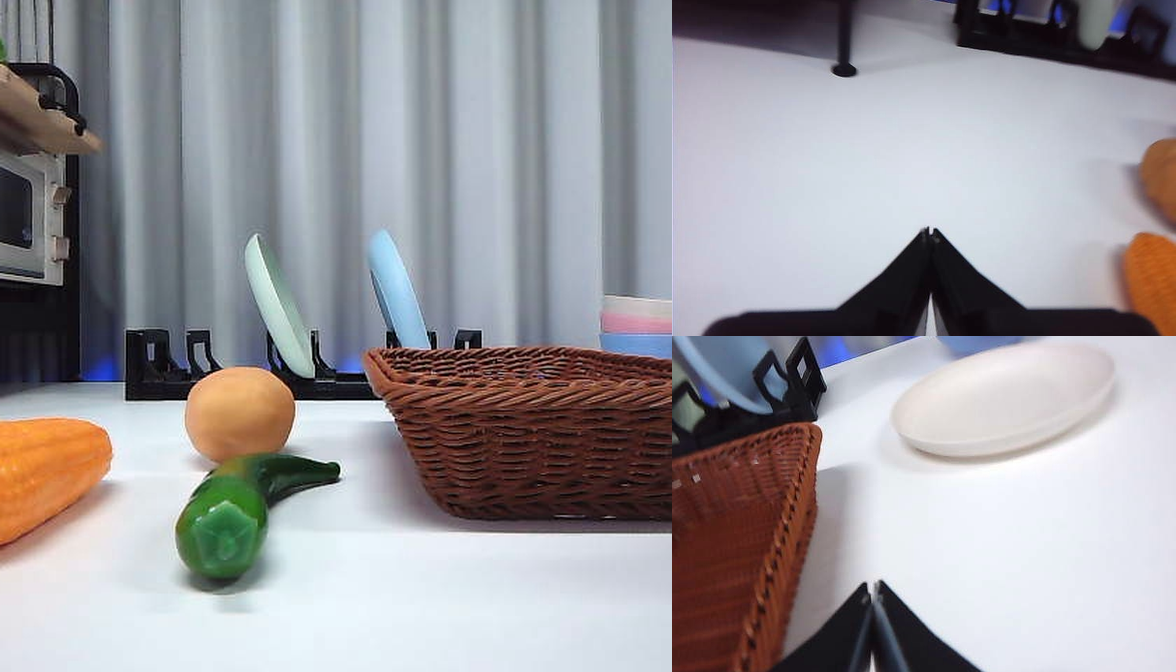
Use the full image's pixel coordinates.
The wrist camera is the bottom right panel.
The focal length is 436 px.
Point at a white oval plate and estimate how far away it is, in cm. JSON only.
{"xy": [1007, 396], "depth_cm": 44.4}
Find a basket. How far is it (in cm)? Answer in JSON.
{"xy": [681, 559], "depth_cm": 39.3}
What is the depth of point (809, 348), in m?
0.637
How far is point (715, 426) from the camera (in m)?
0.634
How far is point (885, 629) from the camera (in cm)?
10.1
